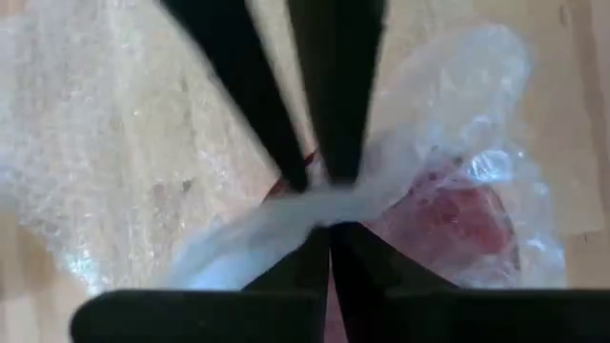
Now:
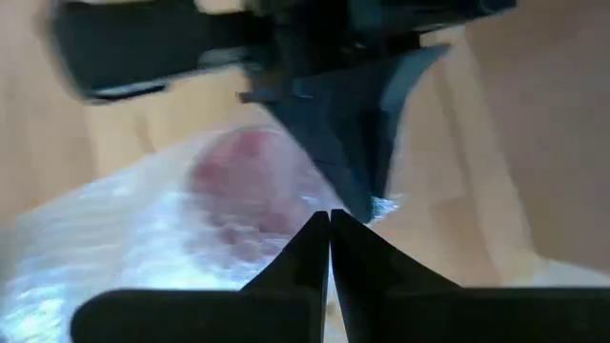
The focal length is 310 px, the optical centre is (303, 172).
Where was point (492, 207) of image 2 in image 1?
out of view
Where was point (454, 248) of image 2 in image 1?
hidden
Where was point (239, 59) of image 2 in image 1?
moved
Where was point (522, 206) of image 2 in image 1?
out of view
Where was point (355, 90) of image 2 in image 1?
moved
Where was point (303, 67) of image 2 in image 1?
moved
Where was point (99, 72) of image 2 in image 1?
moved
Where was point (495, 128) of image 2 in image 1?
out of view
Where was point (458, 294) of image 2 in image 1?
on the gripper
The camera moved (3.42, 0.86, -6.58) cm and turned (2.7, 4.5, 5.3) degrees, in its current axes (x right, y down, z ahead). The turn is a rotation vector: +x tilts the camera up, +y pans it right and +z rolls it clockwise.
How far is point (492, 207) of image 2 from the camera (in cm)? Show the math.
Match in image 1: out of view, so can't triangulate
Depth by eye ~ 29.2 cm
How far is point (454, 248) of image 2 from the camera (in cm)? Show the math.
Match in image 1: hidden, so can't triangulate
Depth by eye ~ 28.5 cm
